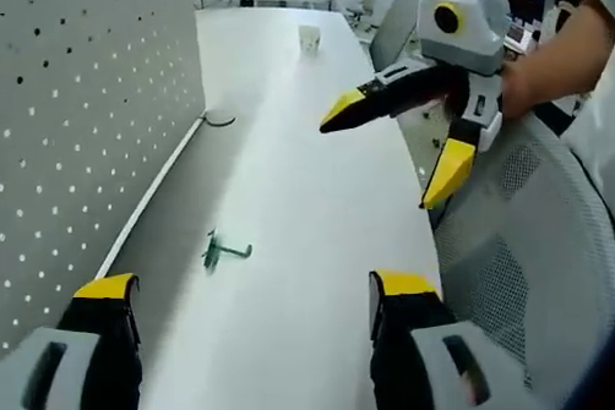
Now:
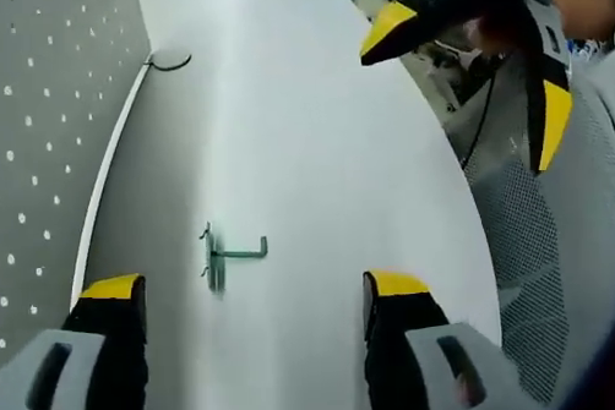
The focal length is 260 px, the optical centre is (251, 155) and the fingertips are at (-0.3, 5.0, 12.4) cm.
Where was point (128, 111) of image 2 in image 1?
[177, 155]
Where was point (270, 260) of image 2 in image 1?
[252, 260]
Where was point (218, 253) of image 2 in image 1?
[217, 246]
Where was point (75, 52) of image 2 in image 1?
[137, 94]
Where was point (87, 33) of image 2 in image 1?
[149, 81]
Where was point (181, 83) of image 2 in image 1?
[224, 138]
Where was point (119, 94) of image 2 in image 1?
[172, 139]
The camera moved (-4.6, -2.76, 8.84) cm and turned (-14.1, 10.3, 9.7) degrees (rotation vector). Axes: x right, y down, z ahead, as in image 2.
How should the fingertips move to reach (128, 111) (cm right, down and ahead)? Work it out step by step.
In image 1: (177, 155)
Lens distortion: too large to triangulate
Depth ≈ 25.4 cm
Right of the camera ≈ -13.3 cm
Down from the camera ≈ -4.7 cm
From the fingertips = (right, down, depth) − fingertips = (-13.3, -4.7, 25.4) − (-0.3, 5.0, 12.4) = (-13.0, -9.7, 13.0) cm
Would closing now pinch that exact spot? no
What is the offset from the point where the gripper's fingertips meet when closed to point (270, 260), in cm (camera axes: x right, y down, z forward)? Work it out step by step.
In image 1: (252, 260)
Lens distortion: small
Corrected for the turn = (252, 260) rotated by (14.1, -10.3, -9.7) degrees = (218, 194)
Disparity in y = 194 − 260 = -66 px
Pixels from centre = 194 − 155 = 39 px
Depth = (focal length × move down − pixels from centre × move ahead) ÷ disparity = (260 × (-2.76) − 39 × 8.84) ÷ (-66) = (-717.6 − 344.76) ÷ (-66) = -1062.36 ÷ (-66) = 16.1 cm
Right of the camera ≈ 1.2 cm
Down from the camera ≈ 6.9 cm
From the fingertips = (right, down, depth) − fingertips = (1.2, 6.9, 16.1) − (-0.3, 5.0, 12.4) = (1.5, 1.9, 3.7) cm
Would closing now pinch that exact spot? no
